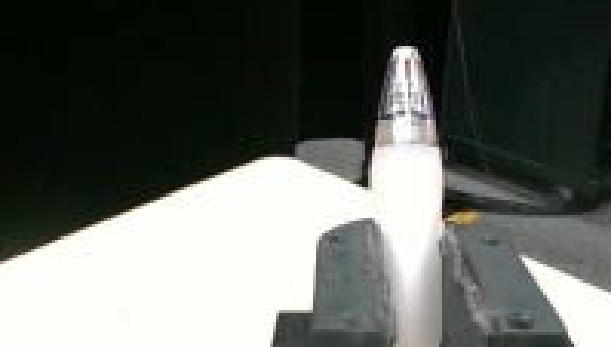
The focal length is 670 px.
the white pen located at x=406, y=194 / the surface at x=155, y=84 distance (centimetres)	107
the surface at x=572, y=213 depth estimate (centimetres)	170
the surface at x=495, y=185 distance from the surface at x=41, y=152 (centimetres)	121
